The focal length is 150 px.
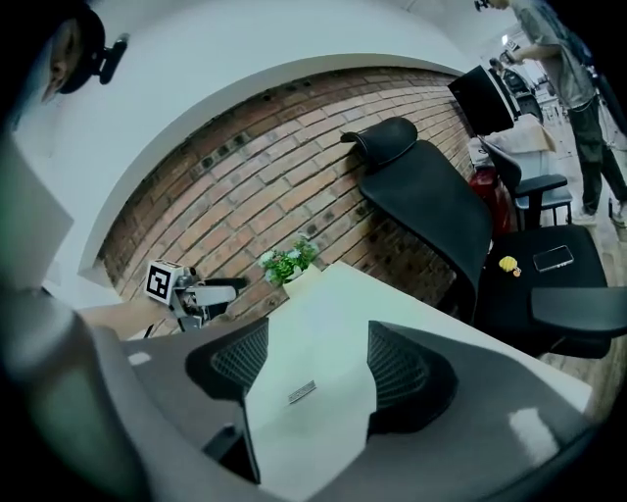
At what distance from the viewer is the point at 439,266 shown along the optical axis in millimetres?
678

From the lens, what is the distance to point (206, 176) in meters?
0.408

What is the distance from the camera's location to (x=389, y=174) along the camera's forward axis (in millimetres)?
376

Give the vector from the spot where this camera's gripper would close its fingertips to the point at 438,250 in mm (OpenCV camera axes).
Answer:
(310, -46, 201)

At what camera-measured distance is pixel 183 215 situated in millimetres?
404

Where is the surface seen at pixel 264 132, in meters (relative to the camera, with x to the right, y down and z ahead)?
(-0.186, -0.409, 0.432)

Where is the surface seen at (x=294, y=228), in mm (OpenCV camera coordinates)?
(-74, -64, 493)

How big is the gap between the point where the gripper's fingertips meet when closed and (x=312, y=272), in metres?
0.315

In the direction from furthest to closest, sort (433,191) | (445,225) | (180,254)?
1. (180,254)
2. (433,191)
3. (445,225)

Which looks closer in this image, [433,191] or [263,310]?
[433,191]

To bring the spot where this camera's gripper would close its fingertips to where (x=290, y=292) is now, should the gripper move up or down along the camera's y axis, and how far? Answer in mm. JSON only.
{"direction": "down", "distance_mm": 80}

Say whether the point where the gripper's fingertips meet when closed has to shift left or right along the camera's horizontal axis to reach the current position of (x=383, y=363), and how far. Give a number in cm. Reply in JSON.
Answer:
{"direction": "right", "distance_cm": 4.5}

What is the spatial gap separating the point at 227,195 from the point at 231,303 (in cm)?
37.4

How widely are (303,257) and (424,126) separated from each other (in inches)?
38.22

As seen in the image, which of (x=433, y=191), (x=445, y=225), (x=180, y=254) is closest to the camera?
(x=445, y=225)

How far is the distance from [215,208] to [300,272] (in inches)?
13.97

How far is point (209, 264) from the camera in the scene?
1.446 ft

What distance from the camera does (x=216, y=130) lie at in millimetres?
389

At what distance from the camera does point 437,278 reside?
0.687 m

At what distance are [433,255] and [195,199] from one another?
107.3 centimetres

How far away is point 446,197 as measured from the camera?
36.4 cm

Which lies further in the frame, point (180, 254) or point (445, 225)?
point (180, 254)

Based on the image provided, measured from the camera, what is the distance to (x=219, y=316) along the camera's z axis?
0.461m

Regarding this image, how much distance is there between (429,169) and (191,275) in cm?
75.7

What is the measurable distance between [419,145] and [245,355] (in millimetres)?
749

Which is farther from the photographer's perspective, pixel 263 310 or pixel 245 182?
pixel 263 310

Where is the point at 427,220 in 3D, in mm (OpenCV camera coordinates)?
(287, -72, 327)
